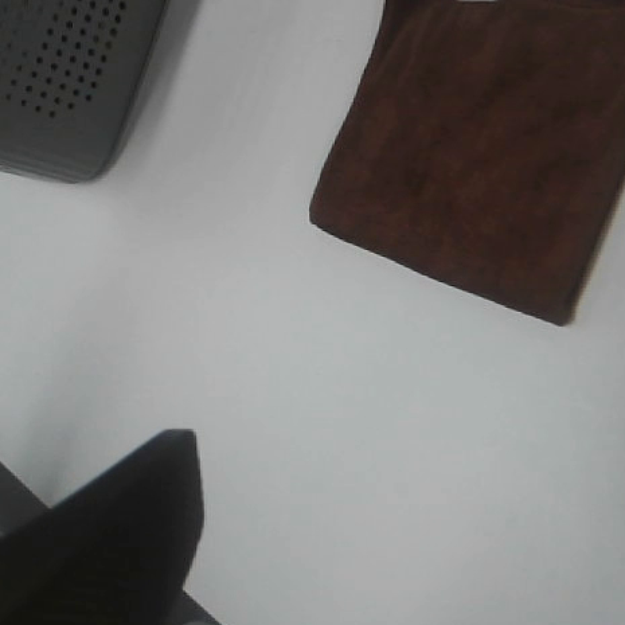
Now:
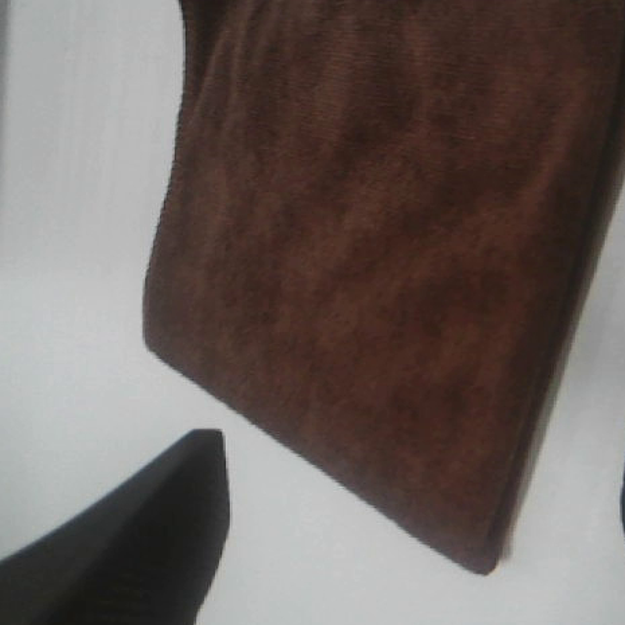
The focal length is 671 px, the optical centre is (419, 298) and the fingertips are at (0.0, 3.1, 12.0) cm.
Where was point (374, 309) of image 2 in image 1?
[500, 179]
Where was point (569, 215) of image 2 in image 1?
out of view
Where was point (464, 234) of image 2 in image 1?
[565, 134]
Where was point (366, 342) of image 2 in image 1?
[491, 198]
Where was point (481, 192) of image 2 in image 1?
[578, 112]
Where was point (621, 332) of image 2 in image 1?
out of view
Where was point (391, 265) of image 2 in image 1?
[515, 154]
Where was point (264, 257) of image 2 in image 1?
[420, 154]
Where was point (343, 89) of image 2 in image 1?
[493, 58]
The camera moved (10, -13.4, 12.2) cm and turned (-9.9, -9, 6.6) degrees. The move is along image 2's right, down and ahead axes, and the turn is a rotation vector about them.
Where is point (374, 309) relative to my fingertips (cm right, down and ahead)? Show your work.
In image 1: (500, 179)
Lens distortion: small
Without the rotation = (500, 179) rotated by (9.9, 9, -6.6) degrees = (594, 33)
Parallax in y = 33 − 309 = -276 px
Pixels from centre = 33 − 298 = -265 px
Depth = (focal length × move down − pixels from centre × move ahead) / parallax = (671 × (-13.4) − (-265) × 12.2) / (-276) = (-8991.4 − (-3233)) / (-276) = -5758.4 / (-276) = 20.9 cm
Right of the camera = (x − centre x) × depth / focal length = (374 − 419) × 20.9 / 671 = -1.4 cm
Down from the camera = (y − centre y) × depth / focal length = (309 − 298) × 20.9 / 671 = 0.3 cm
Offset = (right, down, depth) − fingertips = (-1.4, 0.3, 20.9) − (0.0, 3.1, 12.0) = (-1.4, -2.8, 8.9) cm
Between the fingers? no
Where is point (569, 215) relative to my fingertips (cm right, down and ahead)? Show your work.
In image 1: out of view, so can't triangulate
Estimated depth ≈ 17.1 cm
Right of the camera = (x − centre x) × depth / focal length = (569 − 419) × 17.1 / 671 = 3.8 cm
Down from the camera = (y − centre y) × depth / focal length = (215 − 298) × 17.1 / 671 = -2.1 cm
Offset = (right, down, depth) − fingertips = (3.8, -2.1, 17.1) − (0.0, 3.1, 12.0) = (3.8, -5.2, 5.1) cm
Between the fingers? no
